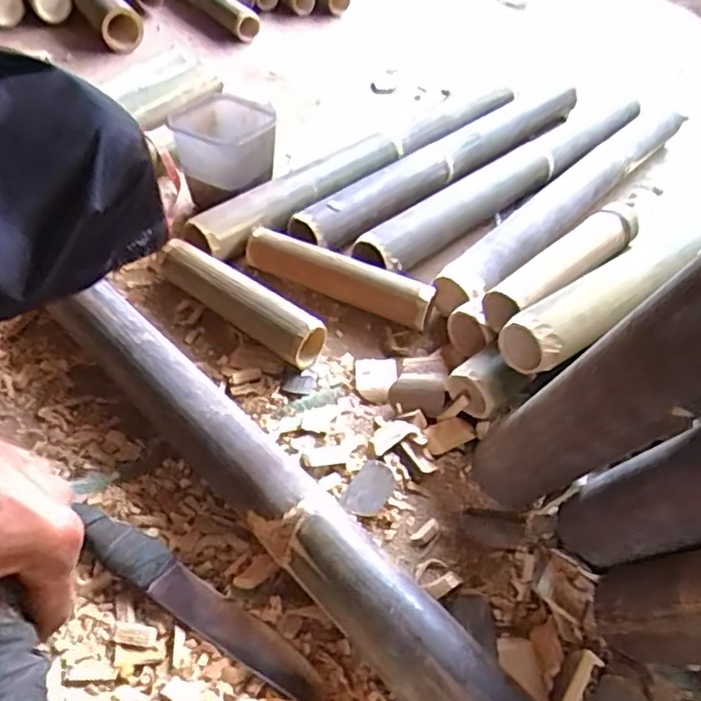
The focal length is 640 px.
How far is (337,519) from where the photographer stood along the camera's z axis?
1.608ft

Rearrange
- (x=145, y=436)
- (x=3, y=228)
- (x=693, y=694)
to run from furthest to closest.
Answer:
(x=145, y=436) → (x=693, y=694) → (x=3, y=228)

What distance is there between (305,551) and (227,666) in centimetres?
9.7

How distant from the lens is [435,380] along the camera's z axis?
0.643m

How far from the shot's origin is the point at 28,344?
689 millimetres

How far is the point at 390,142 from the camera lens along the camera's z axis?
35.95 inches

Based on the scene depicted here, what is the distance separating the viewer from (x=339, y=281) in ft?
2.382

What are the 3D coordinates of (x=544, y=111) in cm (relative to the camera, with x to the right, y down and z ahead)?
(31.9, -39.1, 104.5)

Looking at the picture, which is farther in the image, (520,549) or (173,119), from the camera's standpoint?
(173,119)

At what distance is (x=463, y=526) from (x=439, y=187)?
1.591 ft

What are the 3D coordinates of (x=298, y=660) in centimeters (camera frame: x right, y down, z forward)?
(-3.8, 22.8, 46.8)

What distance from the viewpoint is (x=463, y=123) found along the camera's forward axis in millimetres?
976

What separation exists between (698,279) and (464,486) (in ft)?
1.035

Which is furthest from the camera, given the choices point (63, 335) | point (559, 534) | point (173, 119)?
point (173, 119)

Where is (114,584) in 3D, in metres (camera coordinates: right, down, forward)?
(-0.187, 0.185, 0.504)

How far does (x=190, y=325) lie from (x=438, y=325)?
0.918 ft

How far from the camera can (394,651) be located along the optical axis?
0.425m

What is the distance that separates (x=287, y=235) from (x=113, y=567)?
1.395 ft

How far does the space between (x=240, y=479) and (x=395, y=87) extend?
2.763ft

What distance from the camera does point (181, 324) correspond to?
2.337ft

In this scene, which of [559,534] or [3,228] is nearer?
[3,228]

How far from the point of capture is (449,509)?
56.3cm

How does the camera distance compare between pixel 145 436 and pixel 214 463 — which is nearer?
pixel 214 463
